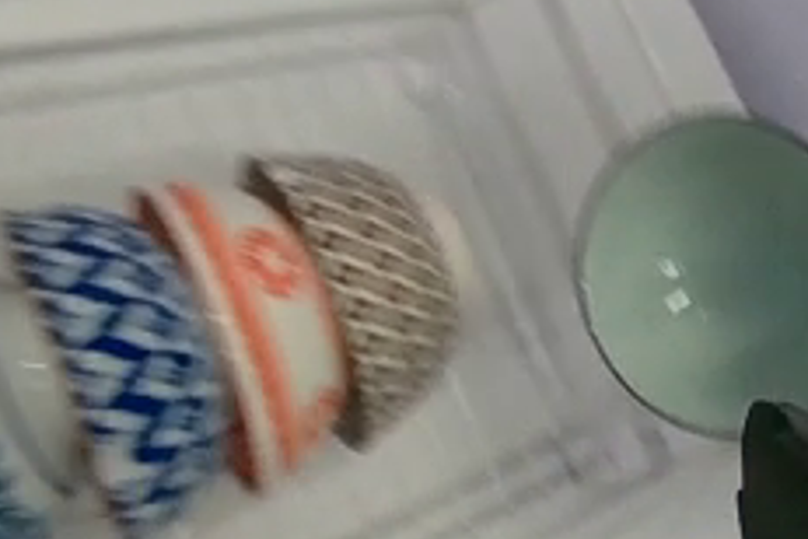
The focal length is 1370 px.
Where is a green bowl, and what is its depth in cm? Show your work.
Pixel: (725, 232)
Endpoints: (683, 425), (759, 123)
Apparent span = √((759 - 683)² + (425 - 123)²) = 311 px
Actual span ≈ 10.6 cm
Depth = focal length × actual span / apparent span = 1370 × 10.6 / 311 = 46.7 cm
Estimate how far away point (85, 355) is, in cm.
38.8
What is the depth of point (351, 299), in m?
0.463
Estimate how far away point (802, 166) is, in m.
0.457
